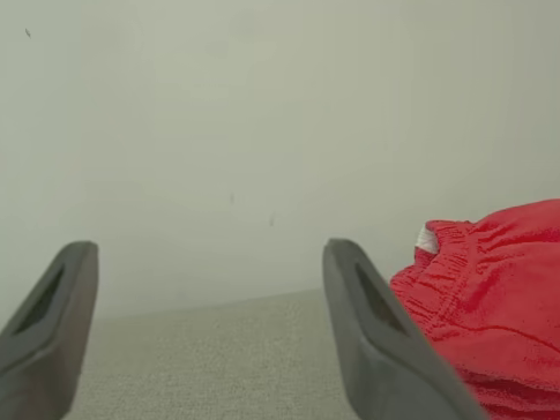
[request] How far is the point at (416,179) away from the point at (552,61) in inches? Format: JSON
[reply] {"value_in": 5.8}
[request] Estimate how far from the lens the point at (15,362) is. In inches, please. Format: JSON
[reply] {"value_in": 3.0}
[request] Distance, the point at (288,405) to the point at (44,47) in inches? Format: JSON
[reply] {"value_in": 15.7}
[request] Would you say the point at (264,284) or the point at (288,405) is farther from the camera? Format: JSON
[reply] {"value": "point at (264,284)"}
[request] How far away from the viewer does the point at (44,47) sit in inches? Format: JSON
[reply] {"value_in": 20.1}
[request] Tell me if the point at (552,61) is nearer to the camera than 40 inches. Format: JSON
[reply] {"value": true}
[request] From where this photo was taken, how far away is the point at (416,179) in inches? Format: JSON
[reply] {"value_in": 21.0}
